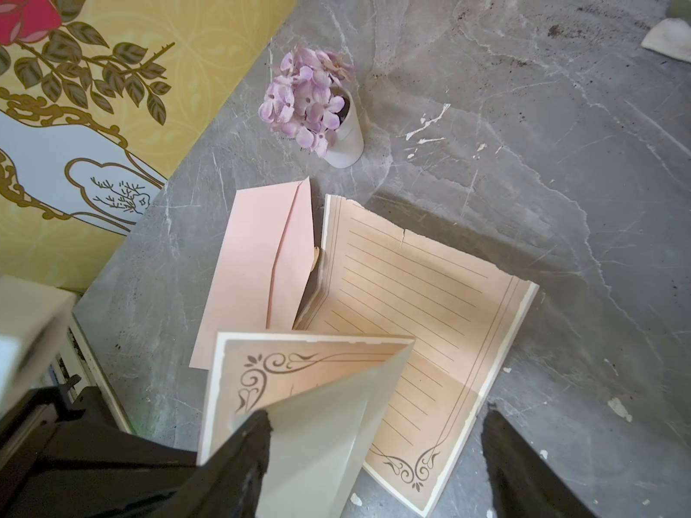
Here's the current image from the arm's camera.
real distance the surface at (124,375) to the surface at (377,263) - 36.2 centimetres
the surface at (486,482) z-depth - 20.2 centimetres
camera depth of the surface at (327,147) - 29.3 centimetres
sensor-to-surface at (124,375) distance - 39.3 centimetres
the surface at (30,212) distance from viewpoint - 45.7 centimetres
